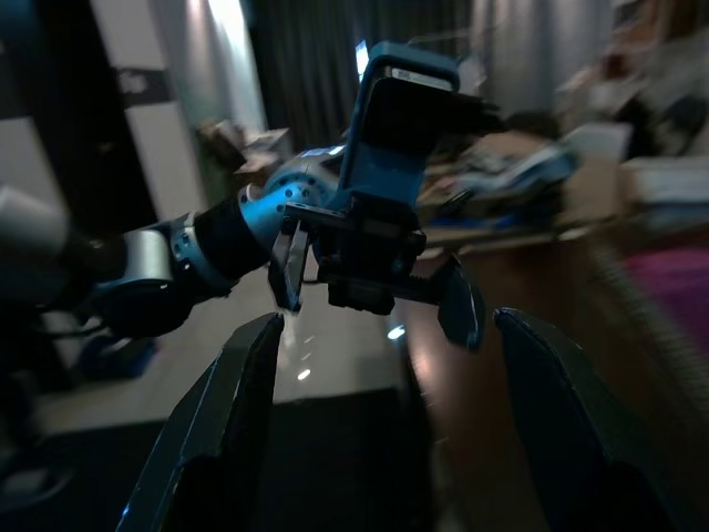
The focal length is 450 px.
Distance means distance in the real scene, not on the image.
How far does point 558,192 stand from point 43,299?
0.832 meters

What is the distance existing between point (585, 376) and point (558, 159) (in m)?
0.879

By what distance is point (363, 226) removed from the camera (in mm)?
242

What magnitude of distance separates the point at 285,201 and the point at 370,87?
0.464ft

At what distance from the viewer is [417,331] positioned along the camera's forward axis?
1.809ft

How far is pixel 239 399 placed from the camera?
2.99 inches

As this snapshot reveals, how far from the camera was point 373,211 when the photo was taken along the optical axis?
241mm

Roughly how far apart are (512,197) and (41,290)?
2.547 feet

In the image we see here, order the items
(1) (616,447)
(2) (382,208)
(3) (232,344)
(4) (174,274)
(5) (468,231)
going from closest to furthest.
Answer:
1. (1) (616,447)
2. (3) (232,344)
3. (2) (382,208)
4. (4) (174,274)
5. (5) (468,231)

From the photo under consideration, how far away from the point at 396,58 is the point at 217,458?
0.191 metres

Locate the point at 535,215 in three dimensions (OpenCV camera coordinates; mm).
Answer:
(346, -84, 857)

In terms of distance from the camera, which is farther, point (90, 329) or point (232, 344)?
point (90, 329)

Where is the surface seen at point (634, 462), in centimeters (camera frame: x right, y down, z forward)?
(4.0, 2.9, 6.4)

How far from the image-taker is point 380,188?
0.806 feet

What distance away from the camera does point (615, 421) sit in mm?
69

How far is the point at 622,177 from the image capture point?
83.5 centimetres

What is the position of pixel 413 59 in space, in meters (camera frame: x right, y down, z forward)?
(0.028, -0.094, 0.210)

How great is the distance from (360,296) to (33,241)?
0.214 m

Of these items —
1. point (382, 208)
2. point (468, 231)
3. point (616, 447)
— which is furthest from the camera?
point (468, 231)

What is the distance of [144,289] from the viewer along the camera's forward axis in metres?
0.323

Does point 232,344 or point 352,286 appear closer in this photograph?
point 232,344

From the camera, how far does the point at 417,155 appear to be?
235 mm
